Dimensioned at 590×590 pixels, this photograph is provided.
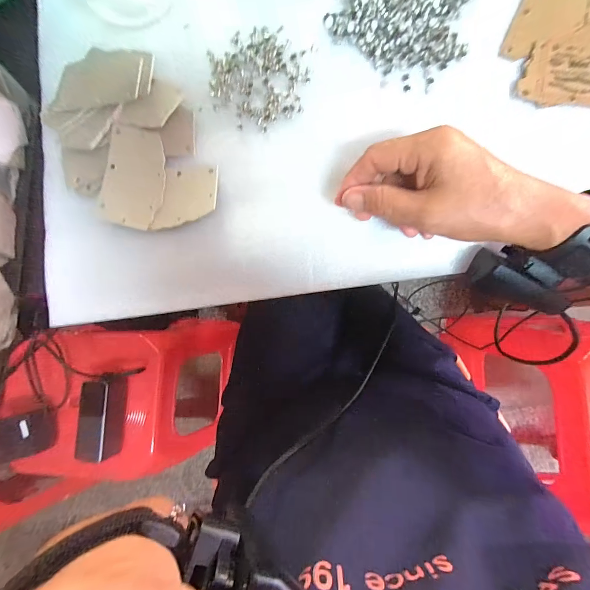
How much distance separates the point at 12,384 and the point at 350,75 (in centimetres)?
77.9

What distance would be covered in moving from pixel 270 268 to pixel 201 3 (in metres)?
0.268

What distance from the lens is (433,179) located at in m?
0.198

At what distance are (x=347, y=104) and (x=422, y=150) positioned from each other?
0.114m

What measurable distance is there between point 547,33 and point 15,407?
971 mm

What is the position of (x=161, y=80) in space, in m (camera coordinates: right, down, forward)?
(-0.121, -0.194, 0.279)

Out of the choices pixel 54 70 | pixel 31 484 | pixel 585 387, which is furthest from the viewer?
pixel 31 484

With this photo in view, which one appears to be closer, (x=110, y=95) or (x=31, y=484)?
(x=110, y=95)

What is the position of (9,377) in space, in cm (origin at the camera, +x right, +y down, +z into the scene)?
(-55.1, 15.9, 59.5)

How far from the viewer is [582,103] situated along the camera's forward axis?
250 millimetres

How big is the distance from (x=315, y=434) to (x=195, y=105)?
311mm

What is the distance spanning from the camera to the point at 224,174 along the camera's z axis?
0.894ft

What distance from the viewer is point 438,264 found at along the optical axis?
0.258m

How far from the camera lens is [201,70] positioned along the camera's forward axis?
28.6cm

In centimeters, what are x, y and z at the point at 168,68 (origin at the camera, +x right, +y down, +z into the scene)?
(-11.5, -20.7, 28.3)

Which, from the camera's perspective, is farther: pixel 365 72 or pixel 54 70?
pixel 54 70

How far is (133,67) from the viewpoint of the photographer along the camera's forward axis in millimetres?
277

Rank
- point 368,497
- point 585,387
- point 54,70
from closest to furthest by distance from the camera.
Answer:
1. point 368,497
2. point 54,70
3. point 585,387

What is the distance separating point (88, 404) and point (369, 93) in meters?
0.626

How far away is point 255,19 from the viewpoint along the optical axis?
28.9 cm

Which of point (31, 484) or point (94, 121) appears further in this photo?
point (31, 484)

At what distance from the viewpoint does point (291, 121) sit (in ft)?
0.903

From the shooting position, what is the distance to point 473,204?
0.191 meters
